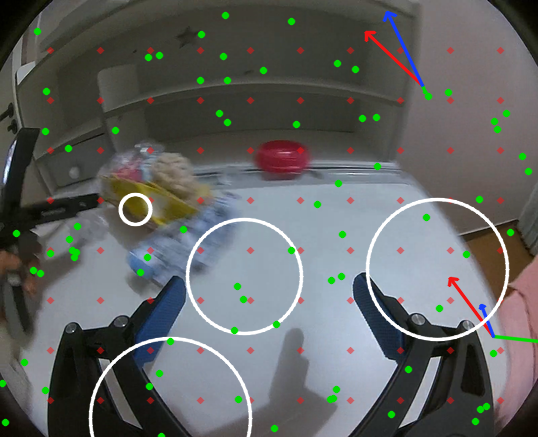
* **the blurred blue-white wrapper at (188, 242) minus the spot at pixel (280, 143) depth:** -13 cm.
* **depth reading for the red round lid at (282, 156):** 28 cm.
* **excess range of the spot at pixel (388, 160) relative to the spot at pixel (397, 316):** 26 cm.
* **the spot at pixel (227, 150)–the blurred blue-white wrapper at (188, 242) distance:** 21 cm.
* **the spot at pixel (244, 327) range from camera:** 14 cm.
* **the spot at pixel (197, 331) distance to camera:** 13 cm.
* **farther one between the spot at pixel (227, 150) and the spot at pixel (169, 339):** The spot at pixel (227, 150).
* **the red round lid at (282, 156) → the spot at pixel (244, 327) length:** 22 cm.
